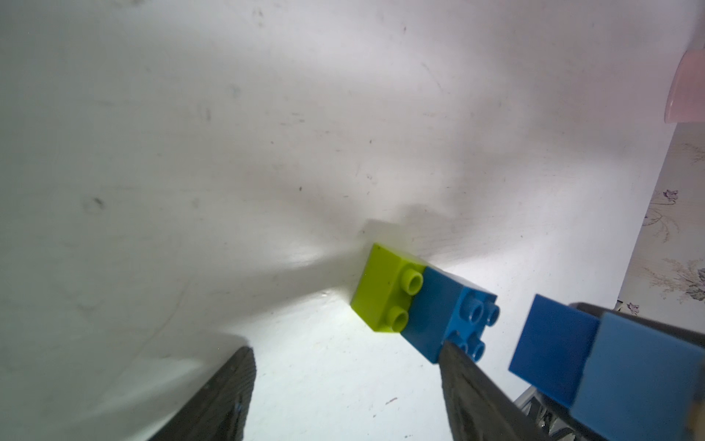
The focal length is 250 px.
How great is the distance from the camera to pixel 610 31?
0.192 m

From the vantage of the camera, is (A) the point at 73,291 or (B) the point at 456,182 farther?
(B) the point at 456,182

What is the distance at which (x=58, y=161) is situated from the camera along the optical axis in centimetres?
5.7

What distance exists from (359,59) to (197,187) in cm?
6.6

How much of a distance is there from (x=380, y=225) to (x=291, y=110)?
5.9cm

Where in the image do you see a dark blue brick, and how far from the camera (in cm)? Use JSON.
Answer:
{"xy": [553, 347], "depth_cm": 9.1}

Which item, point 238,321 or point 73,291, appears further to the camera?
point 238,321

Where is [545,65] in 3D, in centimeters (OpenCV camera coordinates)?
(12.2, -8.8, 15.2)

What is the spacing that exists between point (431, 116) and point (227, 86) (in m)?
0.082

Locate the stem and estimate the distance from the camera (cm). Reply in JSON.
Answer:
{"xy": [423, 305], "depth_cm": 10.3}

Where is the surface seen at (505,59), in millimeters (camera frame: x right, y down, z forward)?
(81, -77, 129)

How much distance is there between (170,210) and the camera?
0.071 meters

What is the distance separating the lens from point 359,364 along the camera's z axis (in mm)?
132

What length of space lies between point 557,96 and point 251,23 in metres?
0.200

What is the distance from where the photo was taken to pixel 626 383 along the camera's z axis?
0.072 m

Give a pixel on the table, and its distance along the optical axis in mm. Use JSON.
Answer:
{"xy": [190, 152], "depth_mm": 69}

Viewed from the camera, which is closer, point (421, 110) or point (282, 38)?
point (282, 38)

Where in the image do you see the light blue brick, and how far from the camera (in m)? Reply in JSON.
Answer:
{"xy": [640, 382], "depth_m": 0.071}

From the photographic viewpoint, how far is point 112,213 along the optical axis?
6.4 centimetres

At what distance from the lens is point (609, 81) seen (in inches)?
8.42

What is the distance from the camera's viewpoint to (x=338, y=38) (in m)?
0.080
